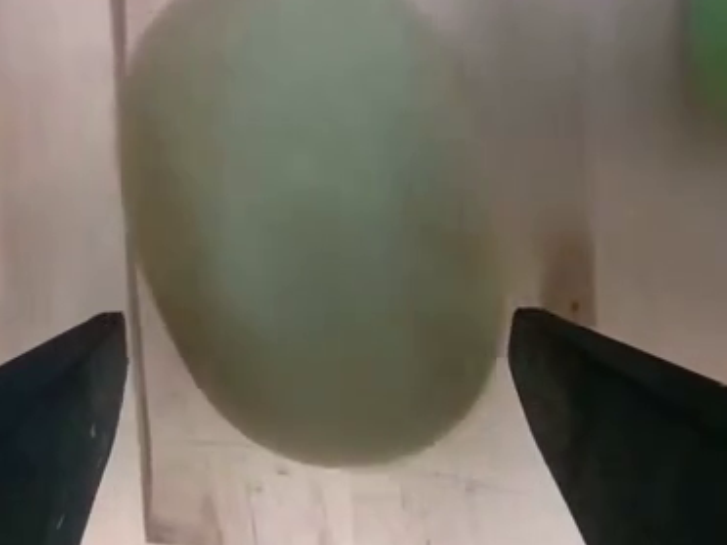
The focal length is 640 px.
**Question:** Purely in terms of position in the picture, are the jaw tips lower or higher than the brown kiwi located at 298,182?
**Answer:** Lower

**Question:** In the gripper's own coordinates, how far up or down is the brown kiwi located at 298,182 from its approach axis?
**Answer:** Up 0.024 m

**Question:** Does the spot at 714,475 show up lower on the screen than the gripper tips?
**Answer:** Yes

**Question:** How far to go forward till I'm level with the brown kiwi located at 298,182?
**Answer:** About 0.017 m

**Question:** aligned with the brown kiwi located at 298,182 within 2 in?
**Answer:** Yes

